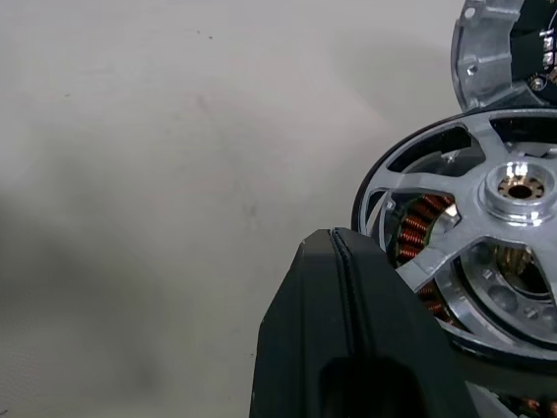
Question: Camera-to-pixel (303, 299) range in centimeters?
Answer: 6.7 cm

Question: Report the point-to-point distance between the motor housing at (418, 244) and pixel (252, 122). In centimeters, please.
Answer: 10.1 cm

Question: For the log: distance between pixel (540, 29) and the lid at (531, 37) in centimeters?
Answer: 0.3 cm

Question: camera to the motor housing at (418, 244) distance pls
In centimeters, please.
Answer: 10.1 cm

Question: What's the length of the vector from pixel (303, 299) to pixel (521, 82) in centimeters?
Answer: 11.2 cm

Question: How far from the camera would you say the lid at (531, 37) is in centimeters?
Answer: 11.8 cm

